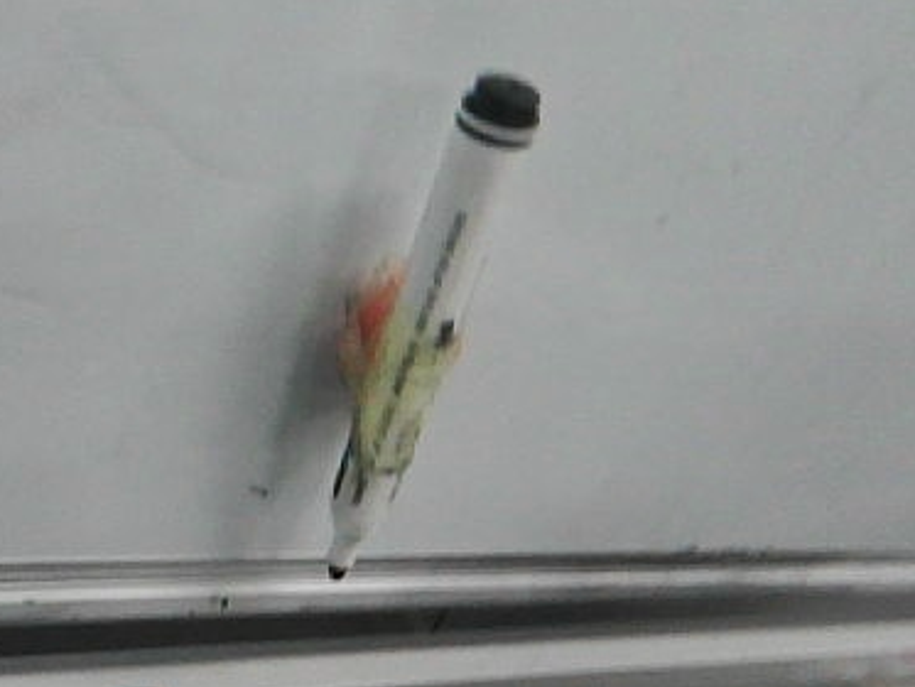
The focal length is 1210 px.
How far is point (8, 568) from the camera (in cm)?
29.5
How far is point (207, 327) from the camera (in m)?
0.265
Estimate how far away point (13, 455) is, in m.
0.272
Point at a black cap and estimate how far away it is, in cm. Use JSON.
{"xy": [504, 101], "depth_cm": 22.5}
